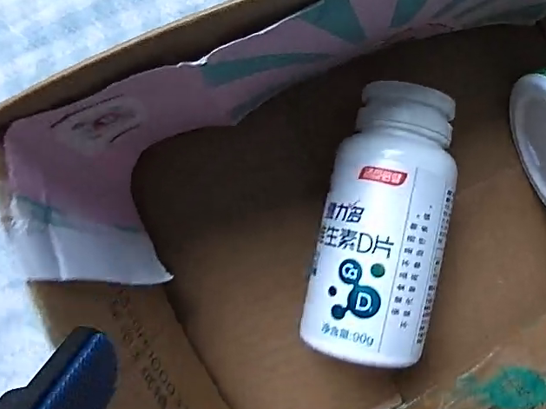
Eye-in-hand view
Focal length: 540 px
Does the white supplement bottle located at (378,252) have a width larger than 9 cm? No.
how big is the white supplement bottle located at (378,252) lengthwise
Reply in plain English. close to 10.1 cm
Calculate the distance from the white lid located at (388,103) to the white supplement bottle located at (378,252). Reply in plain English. It's about 5.4 cm.
